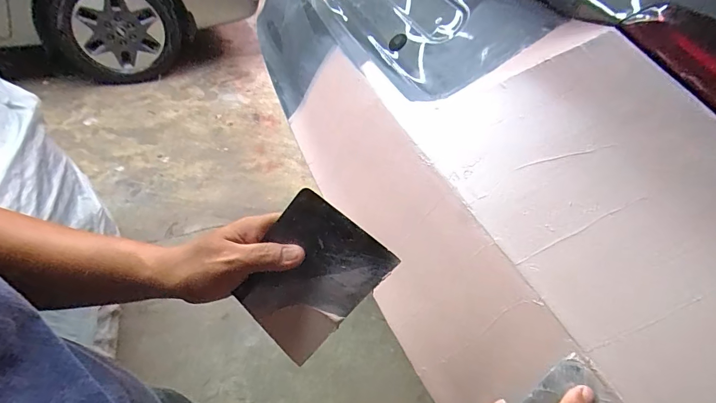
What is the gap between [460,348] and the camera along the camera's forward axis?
41.5cm

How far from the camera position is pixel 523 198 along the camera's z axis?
1.300 ft

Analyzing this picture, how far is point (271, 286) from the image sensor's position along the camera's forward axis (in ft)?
1.16

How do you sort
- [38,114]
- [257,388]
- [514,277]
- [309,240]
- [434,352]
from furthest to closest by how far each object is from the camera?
[257,388] > [38,114] > [434,352] > [514,277] > [309,240]

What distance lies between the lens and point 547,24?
18.61 inches

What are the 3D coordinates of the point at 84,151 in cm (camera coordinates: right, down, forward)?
(-163.0, -29.6, 236.0)

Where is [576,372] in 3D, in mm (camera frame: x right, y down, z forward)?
(180, 141, 328)

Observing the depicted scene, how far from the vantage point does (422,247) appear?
0.46 metres

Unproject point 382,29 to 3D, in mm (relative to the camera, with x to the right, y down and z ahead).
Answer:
(41, -285, 659)

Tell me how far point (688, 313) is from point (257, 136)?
2.59 meters

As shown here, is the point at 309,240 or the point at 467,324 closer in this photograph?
the point at 309,240

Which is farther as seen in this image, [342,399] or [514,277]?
[342,399]

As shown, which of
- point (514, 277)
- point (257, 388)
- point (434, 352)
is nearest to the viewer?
point (514, 277)

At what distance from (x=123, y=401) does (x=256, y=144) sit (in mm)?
2383

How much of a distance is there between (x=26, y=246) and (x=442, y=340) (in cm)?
40.9

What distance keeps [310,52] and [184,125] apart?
2.25 meters

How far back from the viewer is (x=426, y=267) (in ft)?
1.49

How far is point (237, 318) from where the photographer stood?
1.61 m

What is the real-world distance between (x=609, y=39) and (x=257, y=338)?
1520 millimetres

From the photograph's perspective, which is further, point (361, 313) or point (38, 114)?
point (361, 313)

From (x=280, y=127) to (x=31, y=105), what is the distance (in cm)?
169.5

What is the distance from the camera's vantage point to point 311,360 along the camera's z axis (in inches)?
60.27

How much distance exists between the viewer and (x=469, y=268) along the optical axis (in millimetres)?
416
